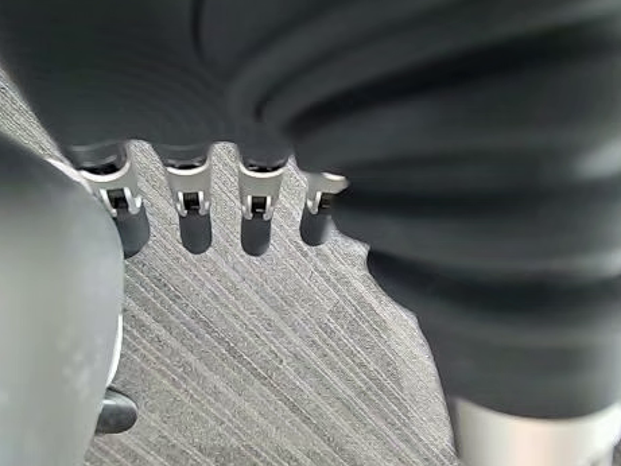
Please determine whether the spot at (323, 49) is closer to the camera than the spot at (186, 173). True or false? true
Tell me the distance between the camera and the spot at (617, 338). (Unit: m) Answer in a sentence. From the lens, the spot at (617, 338) is about 0.070 meters away.
Please report the distance between the lens and the spot at (562, 399). (Unit: m) Answer in a sentence. The distance from the camera to the spot at (562, 399) is 0.076 meters.
Which one is more in the foreground, the spot at (155, 245) or the spot at (524, 146)? Answer in a sentence. Weighing the spot at (155, 245) against the spot at (524, 146) for camera distance, the nearer is the spot at (524, 146).
